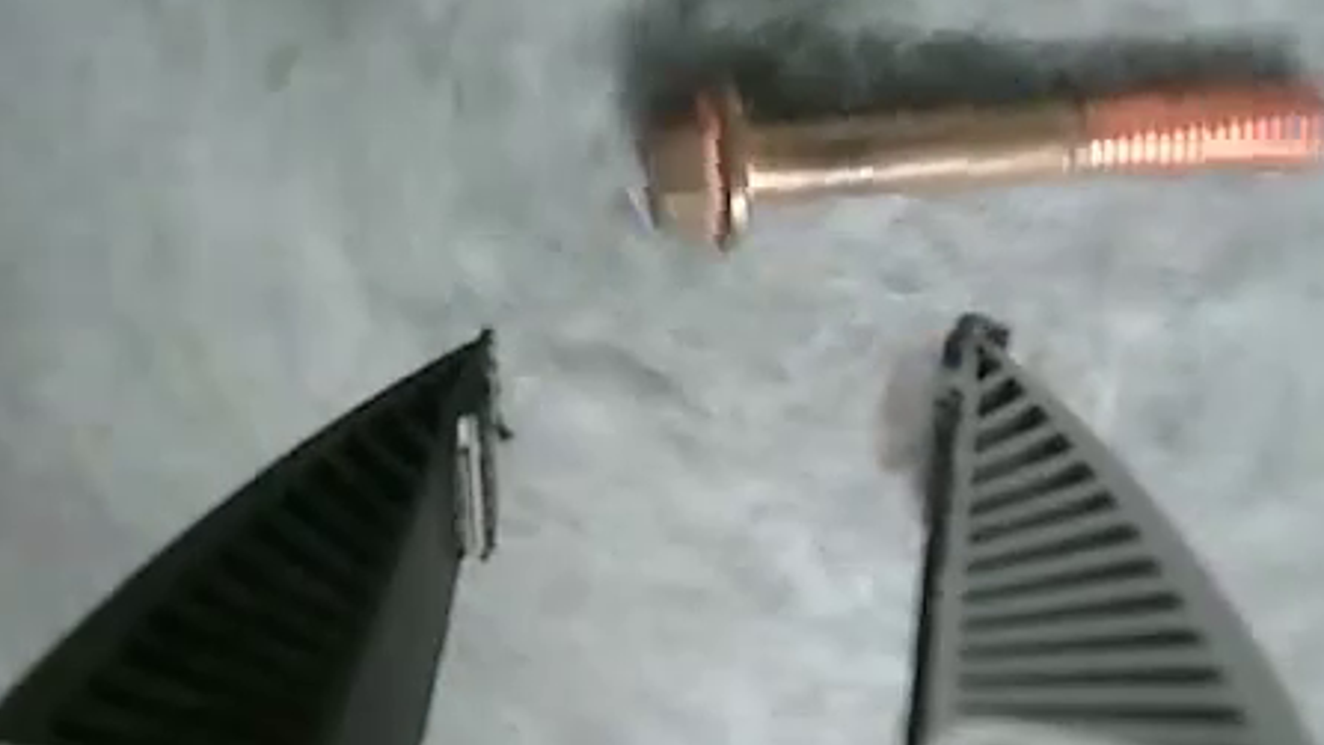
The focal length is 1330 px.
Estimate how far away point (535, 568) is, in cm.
17.1
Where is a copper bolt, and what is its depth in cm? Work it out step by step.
Location: (713, 164)
Opposite edges: (648, 176), (1318, 86)
Span in pixels = √((1318 − 648)² + (176 − 86)²) = 676 px
Real span ≈ 7.4 cm
Depth = focal length × real span ÷ span in pixels = 1330 × 7.4 ÷ 676 = 14.6 cm
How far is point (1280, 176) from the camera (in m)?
0.152
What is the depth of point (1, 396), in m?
0.164
